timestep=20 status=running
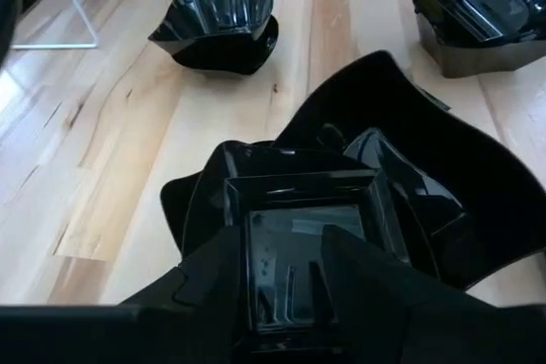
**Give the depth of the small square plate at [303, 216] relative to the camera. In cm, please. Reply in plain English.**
Somewhere near 10.7 cm.

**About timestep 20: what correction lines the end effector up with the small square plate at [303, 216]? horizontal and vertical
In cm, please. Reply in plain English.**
Move 0.7 cm right and 0.9 cm up.

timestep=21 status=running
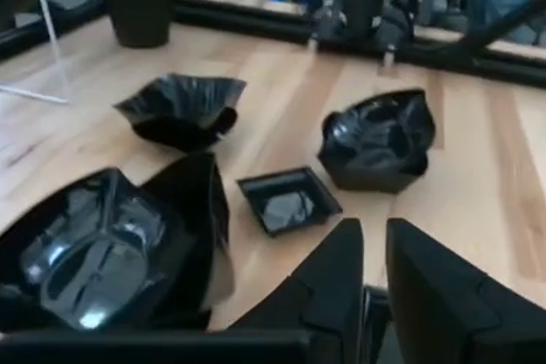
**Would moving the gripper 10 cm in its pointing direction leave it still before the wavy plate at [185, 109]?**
yes

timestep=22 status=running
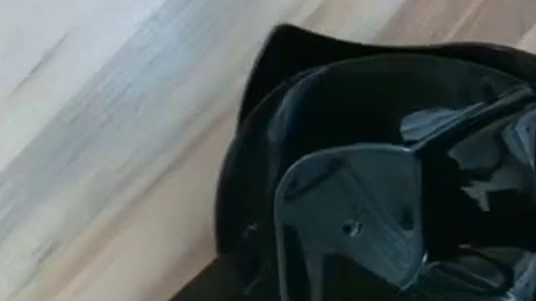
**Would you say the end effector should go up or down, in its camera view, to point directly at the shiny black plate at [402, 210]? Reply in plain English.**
Needs to go up.

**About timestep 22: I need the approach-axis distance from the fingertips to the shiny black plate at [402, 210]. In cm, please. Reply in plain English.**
0.9 cm.

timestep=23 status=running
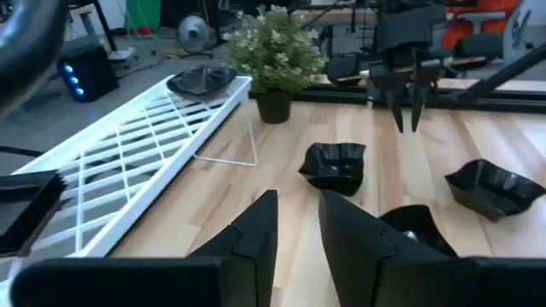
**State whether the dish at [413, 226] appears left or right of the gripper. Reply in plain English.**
The answer is right.

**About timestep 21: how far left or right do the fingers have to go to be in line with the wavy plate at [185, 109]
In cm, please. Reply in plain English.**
Looks like 14.1 cm left.

